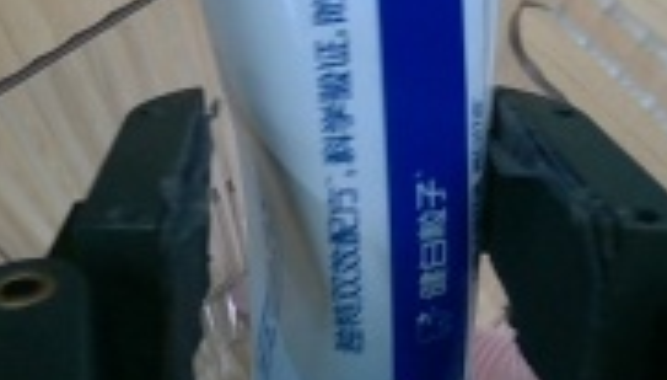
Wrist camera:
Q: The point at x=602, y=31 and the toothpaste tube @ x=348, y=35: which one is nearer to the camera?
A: toothpaste tube @ x=348, y=35
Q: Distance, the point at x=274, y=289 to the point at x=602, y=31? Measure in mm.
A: 189
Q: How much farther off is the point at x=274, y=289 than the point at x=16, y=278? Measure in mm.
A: 21
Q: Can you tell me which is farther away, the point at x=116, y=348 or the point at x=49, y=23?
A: point at x=49, y=23
